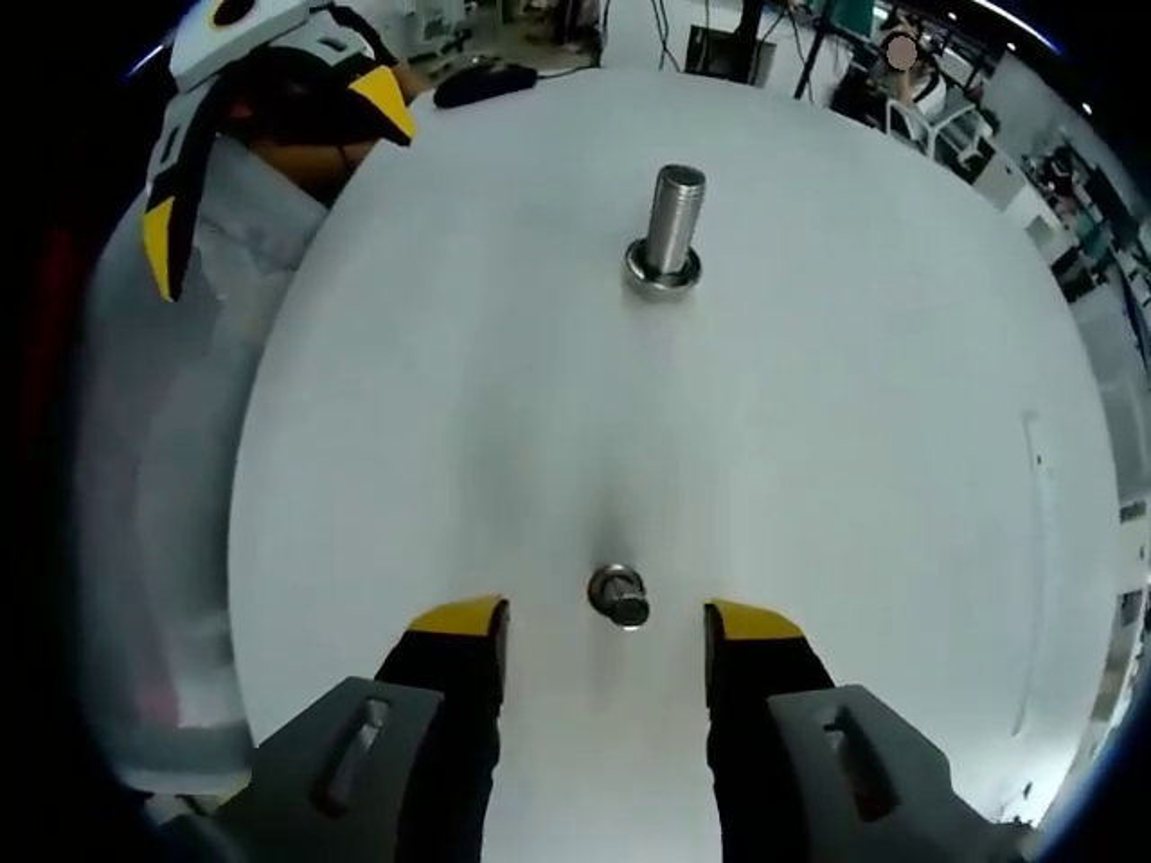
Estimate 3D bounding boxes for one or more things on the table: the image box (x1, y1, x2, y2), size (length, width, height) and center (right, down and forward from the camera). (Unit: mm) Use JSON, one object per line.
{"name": "silver metal bolt", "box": [626, 165, 707, 298], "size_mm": [34, 25, 66], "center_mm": [38, -78, 144]}

